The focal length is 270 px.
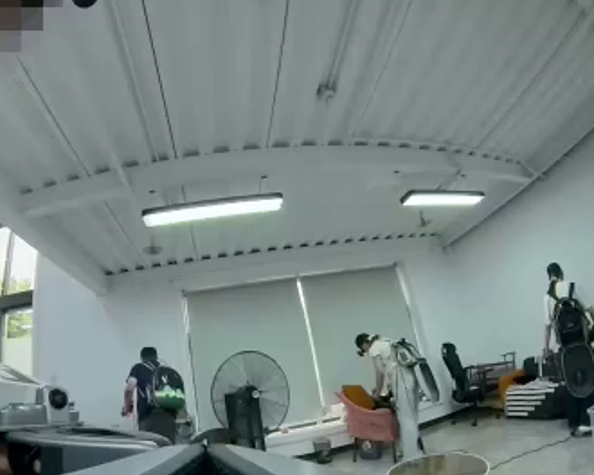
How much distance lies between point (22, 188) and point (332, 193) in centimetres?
291.9

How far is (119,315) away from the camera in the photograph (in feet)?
9.95

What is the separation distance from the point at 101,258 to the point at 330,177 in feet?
9.18

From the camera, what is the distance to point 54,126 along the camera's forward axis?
1.32m

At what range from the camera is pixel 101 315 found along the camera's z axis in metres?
2.94

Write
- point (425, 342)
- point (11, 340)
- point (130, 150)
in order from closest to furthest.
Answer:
point (130, 150) → point (11, 340) → point (425, 342)

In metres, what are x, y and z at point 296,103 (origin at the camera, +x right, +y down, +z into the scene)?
(0.027, -0.942, 1.960)

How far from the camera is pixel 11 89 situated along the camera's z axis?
1003 mm

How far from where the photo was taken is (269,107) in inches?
75.60

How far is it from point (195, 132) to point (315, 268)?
2704 mm

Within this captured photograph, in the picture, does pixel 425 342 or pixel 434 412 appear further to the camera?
pixel 425 342

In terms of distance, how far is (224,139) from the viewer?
2.04 m

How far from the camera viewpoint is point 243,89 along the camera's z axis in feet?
5.69

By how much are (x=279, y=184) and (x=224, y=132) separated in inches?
33.08

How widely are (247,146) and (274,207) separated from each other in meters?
0.54

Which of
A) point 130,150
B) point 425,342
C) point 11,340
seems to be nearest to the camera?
point 130,150

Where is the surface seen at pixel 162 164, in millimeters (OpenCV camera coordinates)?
(-997, -614, 1986)

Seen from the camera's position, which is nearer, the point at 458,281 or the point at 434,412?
the point at 434,412

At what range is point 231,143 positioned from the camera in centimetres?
209.2

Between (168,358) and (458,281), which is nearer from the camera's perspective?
(168,358)

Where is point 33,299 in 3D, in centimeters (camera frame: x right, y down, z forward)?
(-363.7, 67.4, 260.4)

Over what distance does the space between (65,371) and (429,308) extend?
5475 millimetres

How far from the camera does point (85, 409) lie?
89.65 inches
